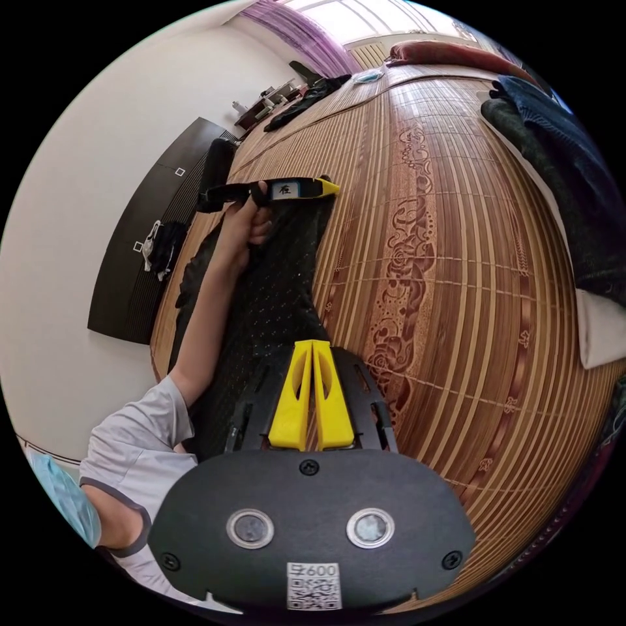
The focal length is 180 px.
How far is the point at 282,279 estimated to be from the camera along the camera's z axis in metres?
0.29

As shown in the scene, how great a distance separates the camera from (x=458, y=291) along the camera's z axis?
0.12 metres

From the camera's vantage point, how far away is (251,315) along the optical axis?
31.6 centimetres

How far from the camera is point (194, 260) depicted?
0.69m

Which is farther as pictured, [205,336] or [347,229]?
[205,336]

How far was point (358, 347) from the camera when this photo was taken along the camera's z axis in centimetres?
18.4

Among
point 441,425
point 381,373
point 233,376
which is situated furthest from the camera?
point 233,376

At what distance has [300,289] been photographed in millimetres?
260

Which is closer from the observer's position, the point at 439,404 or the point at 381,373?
the point at 439,404

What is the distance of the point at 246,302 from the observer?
0.33m

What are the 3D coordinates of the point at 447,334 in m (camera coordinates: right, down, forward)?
(0.110, 0.011, 0.126)

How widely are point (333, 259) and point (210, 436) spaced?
0.46 metres

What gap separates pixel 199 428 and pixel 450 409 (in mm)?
539

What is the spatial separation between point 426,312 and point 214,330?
1.121 ft

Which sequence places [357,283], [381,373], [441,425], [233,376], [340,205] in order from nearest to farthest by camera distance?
[441,425] → [381,373] → [357,283] → [340,205] → [233,376]

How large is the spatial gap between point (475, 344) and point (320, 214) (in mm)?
275

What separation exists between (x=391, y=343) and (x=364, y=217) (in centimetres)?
16.6

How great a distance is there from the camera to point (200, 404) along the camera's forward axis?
38.8 cm

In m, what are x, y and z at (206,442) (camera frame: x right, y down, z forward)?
(-0.268, 0.306, 0.350)

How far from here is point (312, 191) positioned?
0.24m

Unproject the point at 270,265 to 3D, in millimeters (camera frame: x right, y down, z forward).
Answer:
(-77, -99, 314)

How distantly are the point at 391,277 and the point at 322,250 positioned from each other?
131 mm

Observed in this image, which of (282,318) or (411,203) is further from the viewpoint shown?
(282,318)
